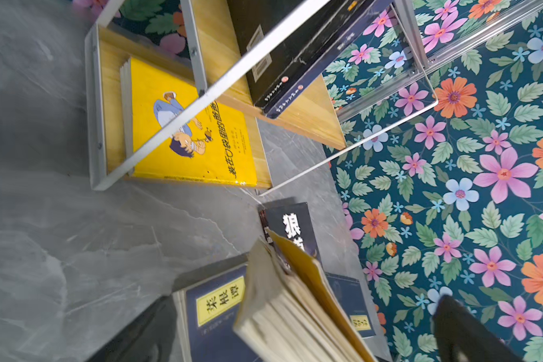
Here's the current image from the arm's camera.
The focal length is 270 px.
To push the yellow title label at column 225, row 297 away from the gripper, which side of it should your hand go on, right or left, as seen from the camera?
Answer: right
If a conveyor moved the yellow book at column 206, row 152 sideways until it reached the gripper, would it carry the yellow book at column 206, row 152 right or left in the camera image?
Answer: right
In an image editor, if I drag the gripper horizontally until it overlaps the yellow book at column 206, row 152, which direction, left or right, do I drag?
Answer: left
